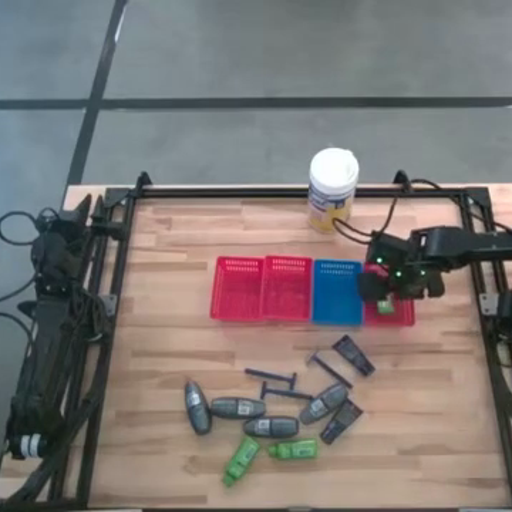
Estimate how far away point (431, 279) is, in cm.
95.1
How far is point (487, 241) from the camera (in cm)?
73.8
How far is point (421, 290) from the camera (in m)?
0.963
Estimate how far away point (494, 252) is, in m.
0.726
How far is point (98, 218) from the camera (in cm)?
94.1
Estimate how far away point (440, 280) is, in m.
0.954
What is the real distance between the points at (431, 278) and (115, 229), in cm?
66.3
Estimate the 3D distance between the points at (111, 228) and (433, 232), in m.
0.629
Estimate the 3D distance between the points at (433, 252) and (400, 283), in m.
0.146
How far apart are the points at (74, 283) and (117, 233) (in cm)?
13.3
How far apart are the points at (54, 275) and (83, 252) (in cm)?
8.8
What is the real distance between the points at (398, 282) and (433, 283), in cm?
9.4
